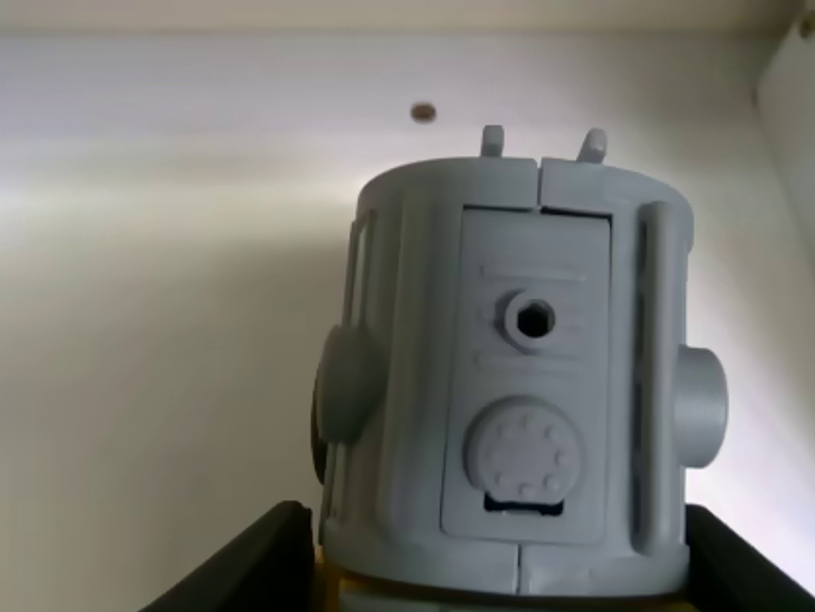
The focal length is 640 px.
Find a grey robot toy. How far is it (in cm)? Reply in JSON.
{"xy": [513, 413], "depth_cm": 6.7}
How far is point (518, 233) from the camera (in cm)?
7.3
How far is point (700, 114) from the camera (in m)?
0.199
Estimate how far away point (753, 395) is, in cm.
15.9
